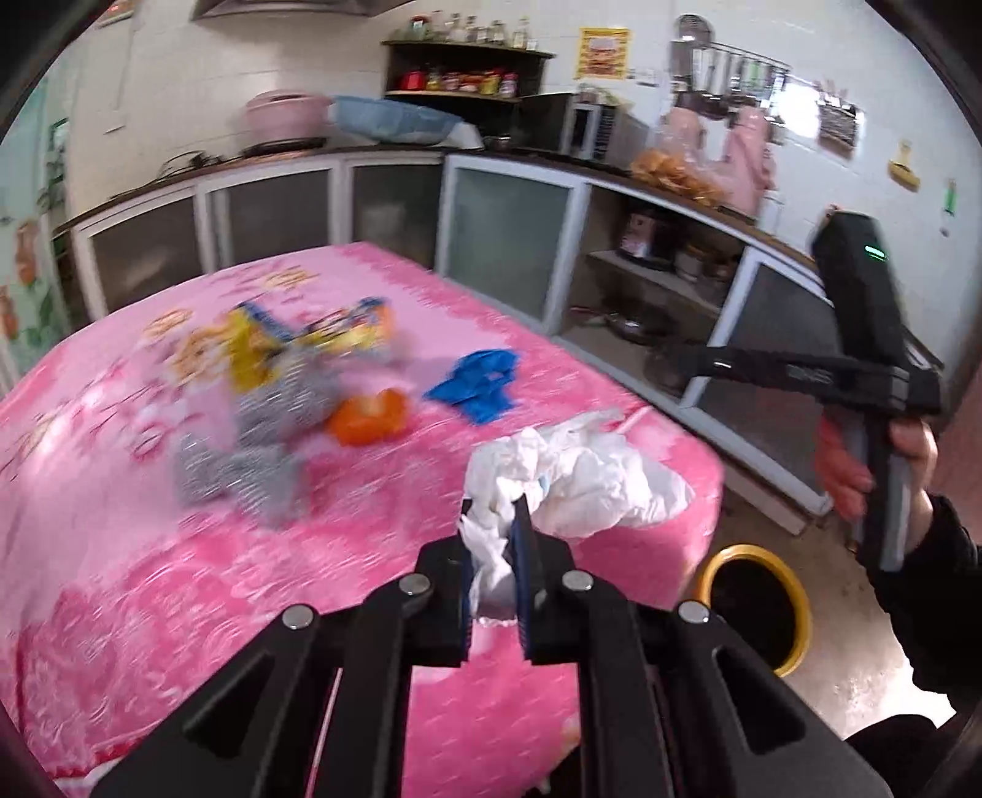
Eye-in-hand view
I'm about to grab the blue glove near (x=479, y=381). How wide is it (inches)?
About 2.9 in, judging by the image.

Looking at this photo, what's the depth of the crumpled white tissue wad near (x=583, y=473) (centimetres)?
13.2 cm or so.

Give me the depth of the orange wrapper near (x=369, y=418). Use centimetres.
Somewhere near 26.6 cm.

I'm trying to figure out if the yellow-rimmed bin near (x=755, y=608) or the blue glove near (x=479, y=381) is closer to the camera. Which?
The blue glove is nearer.

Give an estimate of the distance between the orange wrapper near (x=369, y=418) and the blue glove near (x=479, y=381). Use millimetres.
I get 105 mm.

